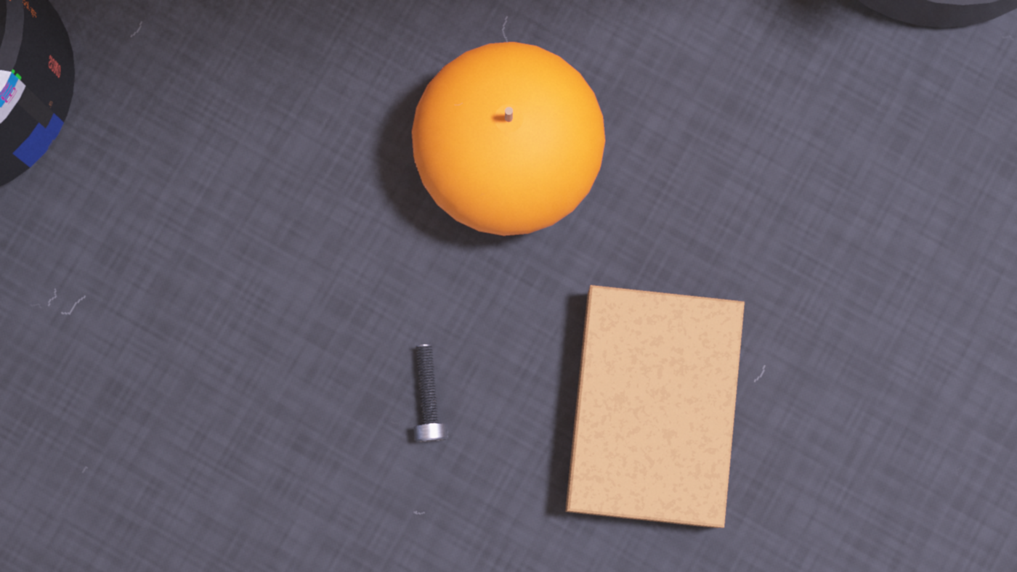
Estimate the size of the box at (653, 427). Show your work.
Physical size ≈ 7.6 cm
Opposite edges: (644, 519), (667, 293)
Apparent size = sqrt((667 - 644)^2 + (519 - 293)^2) = 227 px
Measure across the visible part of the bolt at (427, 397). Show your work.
Physical size ≈ 3.3 cm
Opposite edges: (424, 345), (431, 440)
Apparent size = sqrt((431 - 424)^2 + (440 - 345)^2) = 95 px
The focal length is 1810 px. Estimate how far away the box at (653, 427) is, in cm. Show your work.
Distance = focal length * physical size / apparent size = 1810 * 7.6 / 227 = 60.6 cm
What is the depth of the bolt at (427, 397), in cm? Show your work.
Distance = focal length * physical size / apparent size = 1810 * 3.3 / 95 = 62.9 cm
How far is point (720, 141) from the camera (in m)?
0.64
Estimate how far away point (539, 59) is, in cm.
58.7
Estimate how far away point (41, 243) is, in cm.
62.9
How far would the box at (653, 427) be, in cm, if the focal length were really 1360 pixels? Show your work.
Distance = focal length * physical size / apparent size = 1360 * 7.6 / 227 = 45.5 cm
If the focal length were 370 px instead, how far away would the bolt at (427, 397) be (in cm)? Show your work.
Distance = focal length * physical size / apparent size = 370 * 3.3 / 95 = 12.9 cm
